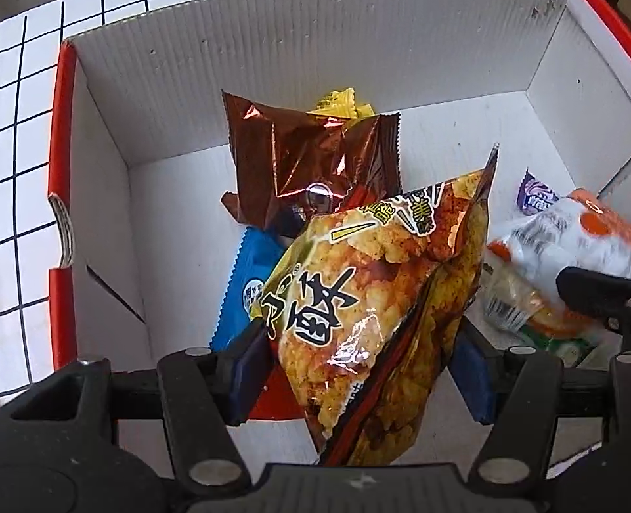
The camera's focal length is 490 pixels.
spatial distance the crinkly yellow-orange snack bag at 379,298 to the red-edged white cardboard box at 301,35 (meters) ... 0.163
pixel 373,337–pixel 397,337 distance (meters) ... 0.006
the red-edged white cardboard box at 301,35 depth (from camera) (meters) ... 0.230
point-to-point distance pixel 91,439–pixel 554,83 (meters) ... 0.312
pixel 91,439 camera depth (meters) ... 0.067
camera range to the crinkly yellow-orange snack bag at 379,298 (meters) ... 0.123
